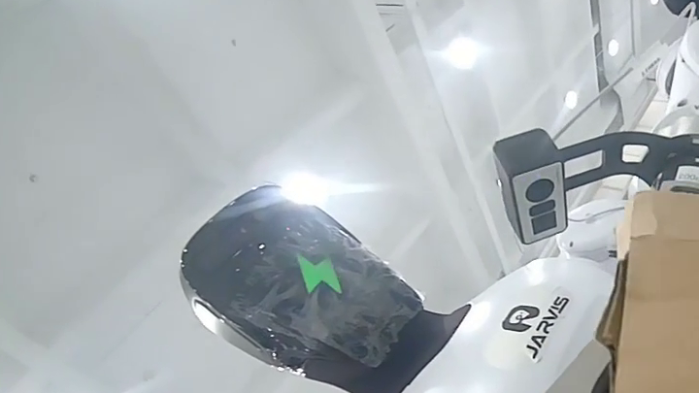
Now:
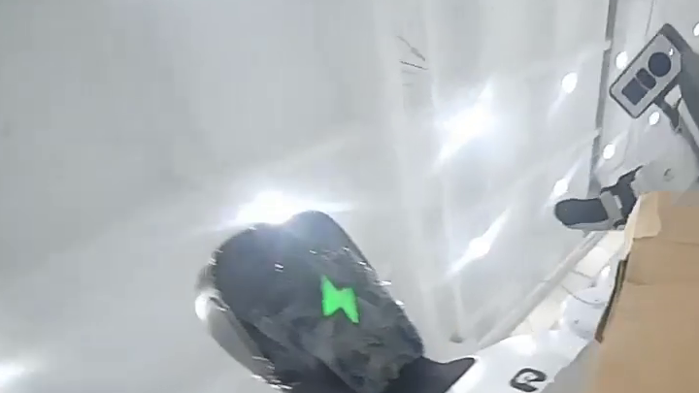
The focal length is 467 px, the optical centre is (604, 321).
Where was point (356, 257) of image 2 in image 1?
[331, 227]
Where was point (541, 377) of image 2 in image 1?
[533, 313]
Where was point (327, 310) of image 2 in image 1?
[309, 286]
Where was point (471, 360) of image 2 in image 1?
[468, 307]
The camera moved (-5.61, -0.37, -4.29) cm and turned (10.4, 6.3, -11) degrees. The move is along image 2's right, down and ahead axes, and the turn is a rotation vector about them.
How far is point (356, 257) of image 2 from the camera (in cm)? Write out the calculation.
In image 1: (331, 227)
Lens distortion: too large to triangulate
Depth by eye ≈ 52.8 cm
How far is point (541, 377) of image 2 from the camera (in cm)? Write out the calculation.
In image 1: (533, 313)
Lens distortion: small
Without the rotation = (533, 313) rotated by (-10.4, -6.3, 11) degrees = (473, 380)
Disparity in x = 473 − 541 = -68 px
Pixels from centre = 473 − 604 = -131 px
Depth = (focal length × move right − pixels from centre × move ahead) ÷ disparity = (467 × (-5.61) − (-131) × (-4.29)) ÷ (-68) = (-2619.87 − 561.99) ÷ (-68) = -3181.86 ÷ (-68) = 46.8 cm
